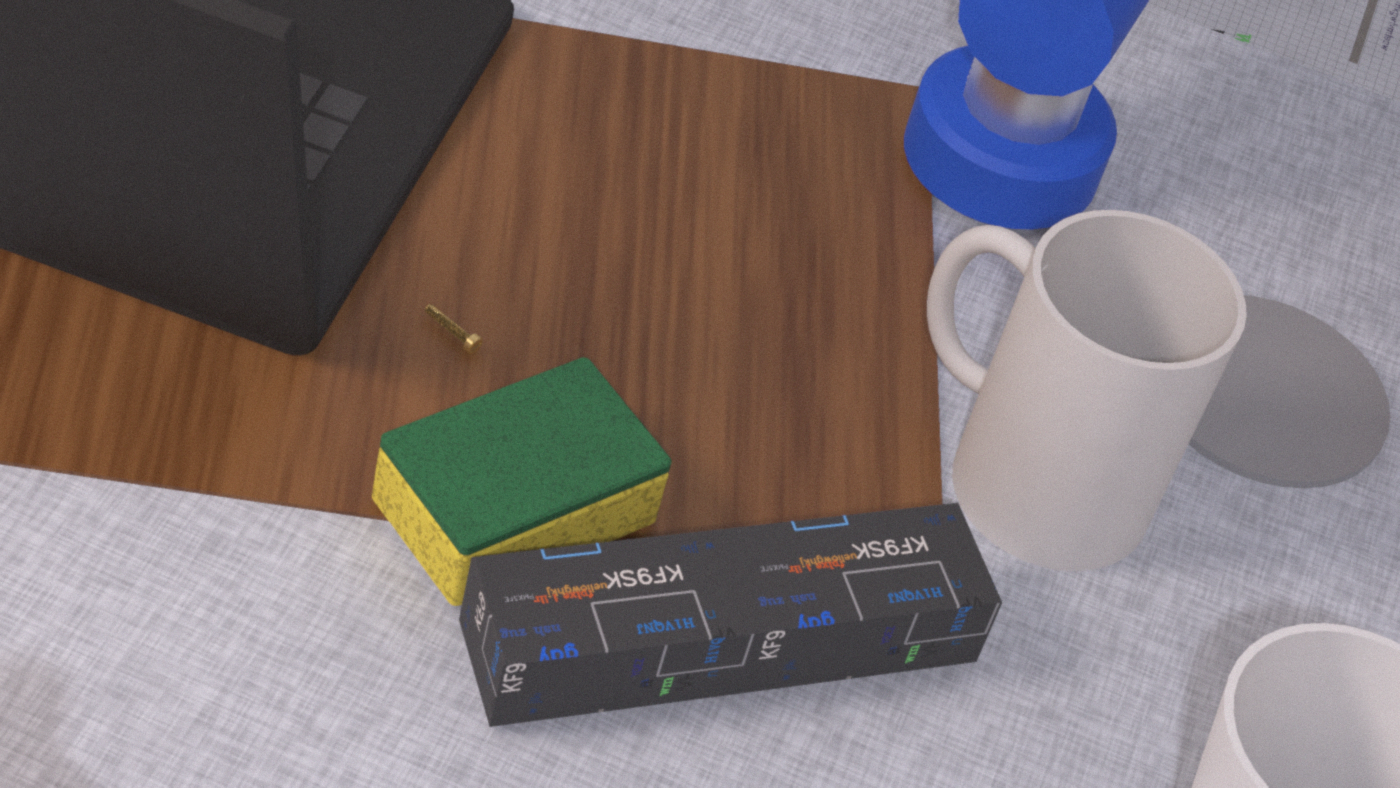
How much distance separates the camera from the bolt at (458,332)?
1: 25.6 in
2: 40.0 in
2
How far back from the lens is the surface at (986,353)?
1: 65.0 in
2: 42.2 in
3: 154.0 in
4: 100.0 in
2
What distance separates the sponge at (519,473) from the camera?
1: 73.6 in
2: 36.9 in
2
Find the depth of the box at (724,612).
1: 18.0 in
2: 4.5 in
3: 9.1 in
4: 35.9 in
4
So how far away from us is the mug at (1078,405) in this picture?
1: 75.7 in
2: 37.1 in
2
Which is nearer to us in this shot, the surface at (1251,654) or the surface at (320,198)?
1: the surface at (320,198)
2: the surface at (1251,654)
2
